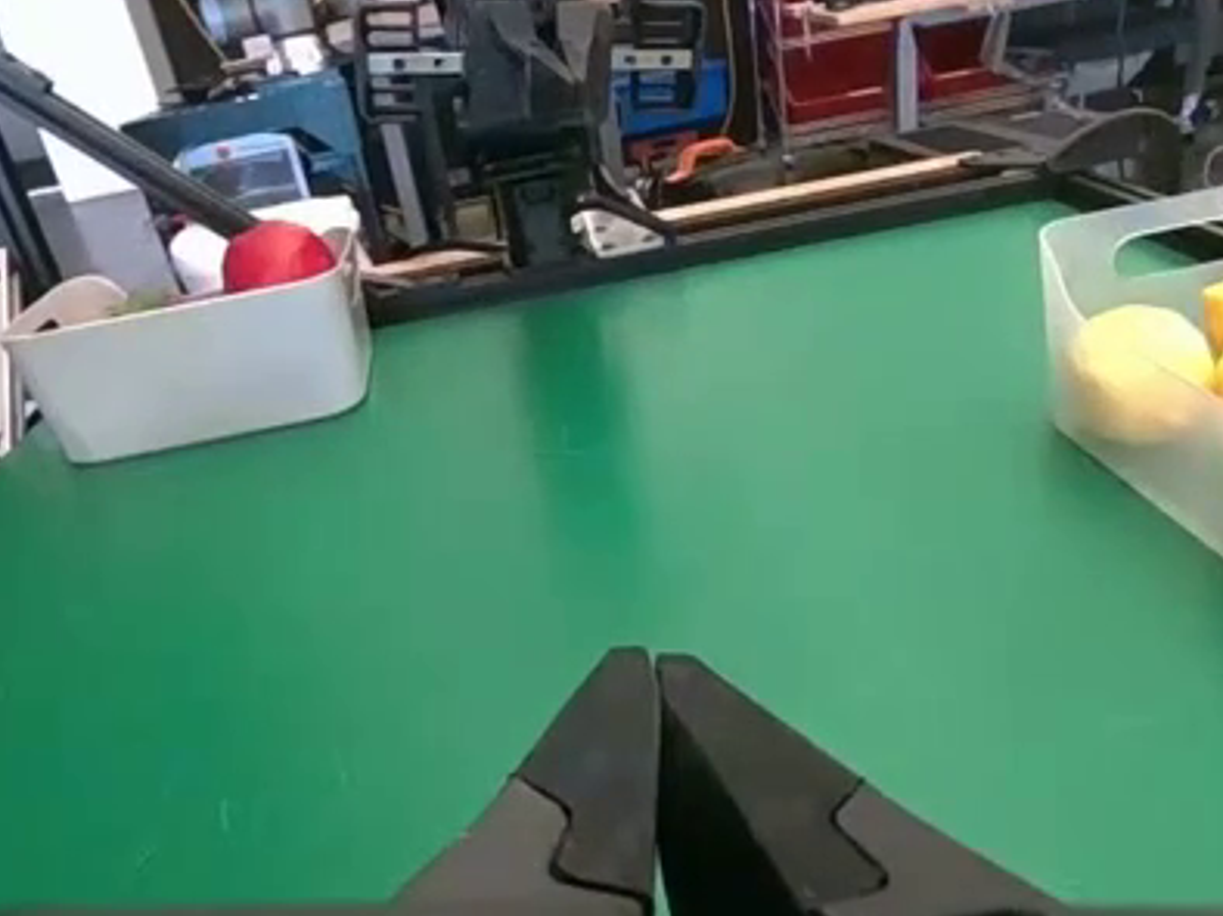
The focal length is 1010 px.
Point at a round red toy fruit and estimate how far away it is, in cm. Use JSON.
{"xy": [280, 253], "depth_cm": 55.2}
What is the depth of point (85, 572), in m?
0.466
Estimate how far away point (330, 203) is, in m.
2.434
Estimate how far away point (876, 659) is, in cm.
31.9
